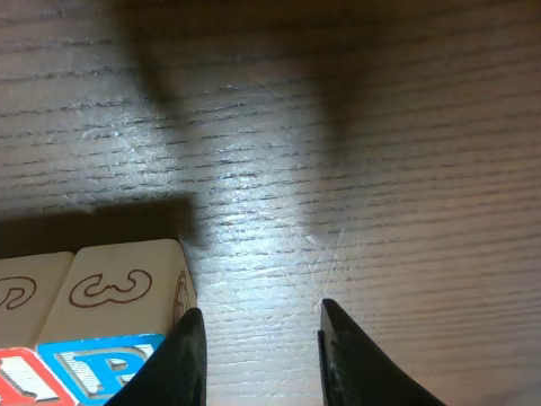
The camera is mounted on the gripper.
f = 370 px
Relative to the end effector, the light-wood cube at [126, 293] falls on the left.
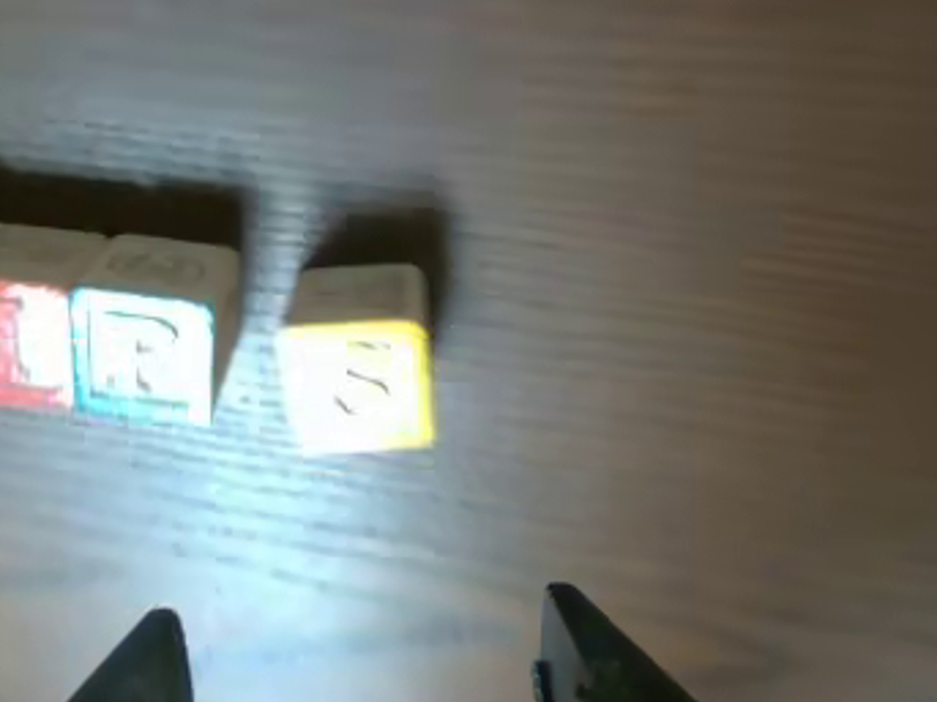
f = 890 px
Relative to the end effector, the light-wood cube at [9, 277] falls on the left.
